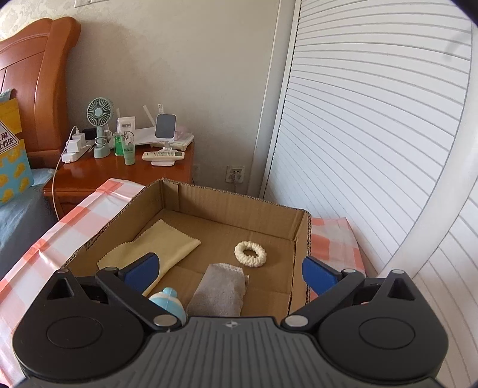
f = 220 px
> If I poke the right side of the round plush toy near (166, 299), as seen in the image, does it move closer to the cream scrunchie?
no
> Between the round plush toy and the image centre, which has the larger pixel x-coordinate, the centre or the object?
the centre
